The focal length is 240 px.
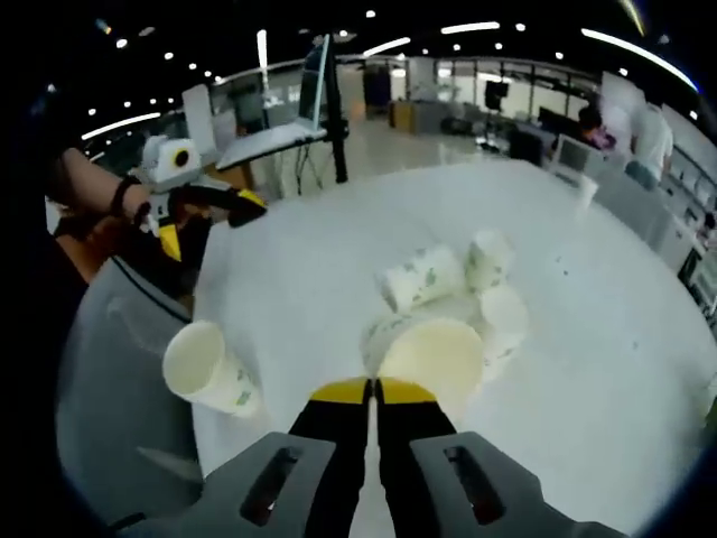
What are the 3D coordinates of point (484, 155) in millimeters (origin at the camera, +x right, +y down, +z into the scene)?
(2024, -2101, 3524)

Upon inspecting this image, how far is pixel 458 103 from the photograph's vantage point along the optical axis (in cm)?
379.8

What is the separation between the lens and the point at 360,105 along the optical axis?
15.338ft

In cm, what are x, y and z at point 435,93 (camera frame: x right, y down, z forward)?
(137.8, -384.9, 390.2)

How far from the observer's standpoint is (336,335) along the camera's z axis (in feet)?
0.893

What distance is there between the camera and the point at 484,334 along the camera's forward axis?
18.8 cm

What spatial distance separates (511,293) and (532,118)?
5256 millimetres

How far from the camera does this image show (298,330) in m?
0.279

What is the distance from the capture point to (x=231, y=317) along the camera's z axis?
29.5cm

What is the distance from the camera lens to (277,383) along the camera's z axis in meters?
0.226

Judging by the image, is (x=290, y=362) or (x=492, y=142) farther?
(x=492, y=142)

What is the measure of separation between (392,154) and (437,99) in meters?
2.236

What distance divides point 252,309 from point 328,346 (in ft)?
0.429

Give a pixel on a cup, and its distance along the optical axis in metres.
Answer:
(437, 353), 0.121 metres

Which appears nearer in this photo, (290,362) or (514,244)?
(290,362)

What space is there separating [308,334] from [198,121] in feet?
20.215

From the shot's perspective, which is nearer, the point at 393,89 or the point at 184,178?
the point at 184,178

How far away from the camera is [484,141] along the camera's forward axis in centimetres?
380.0
